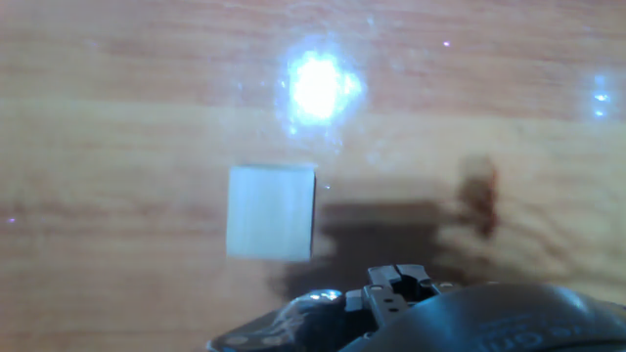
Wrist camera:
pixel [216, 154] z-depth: 0.357 meters
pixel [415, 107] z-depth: 0.355 meters
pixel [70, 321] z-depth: 0.365 meters
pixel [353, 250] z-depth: 0.361 meters
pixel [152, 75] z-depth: 0.354 meters
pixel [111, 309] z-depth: 0.364 meters
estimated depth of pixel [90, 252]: 0.362 meters
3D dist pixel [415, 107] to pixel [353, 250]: 0.126 meters
